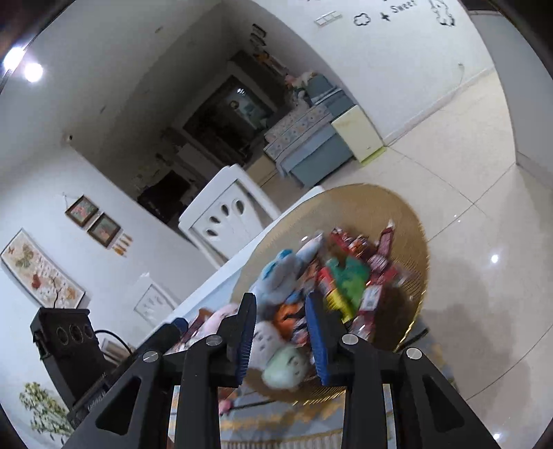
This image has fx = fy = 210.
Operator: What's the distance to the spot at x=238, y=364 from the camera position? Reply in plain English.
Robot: Close to 70 millimeters.
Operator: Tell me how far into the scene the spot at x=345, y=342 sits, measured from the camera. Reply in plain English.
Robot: That's 76 millimeters.
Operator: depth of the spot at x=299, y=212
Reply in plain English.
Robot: It's roughly 334 millimeters from the lens.
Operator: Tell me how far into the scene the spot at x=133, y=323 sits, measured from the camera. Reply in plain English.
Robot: Depth: 1021 millimeters.
